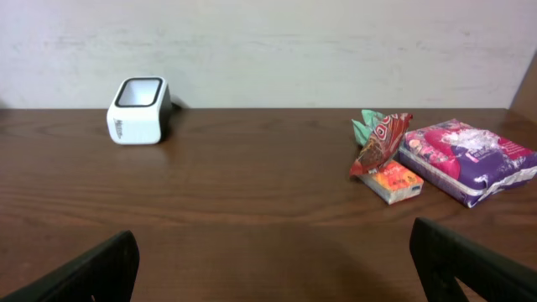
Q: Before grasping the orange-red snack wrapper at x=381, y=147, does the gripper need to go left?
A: no
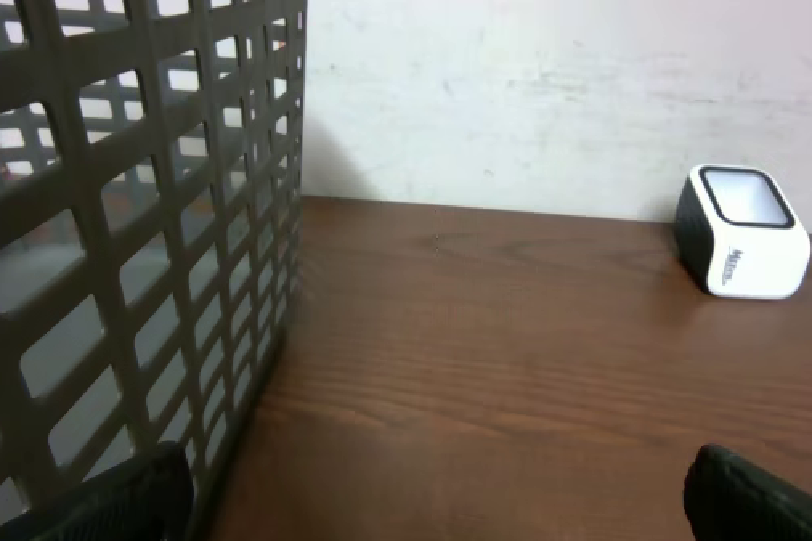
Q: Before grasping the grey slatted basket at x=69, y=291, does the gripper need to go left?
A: yes
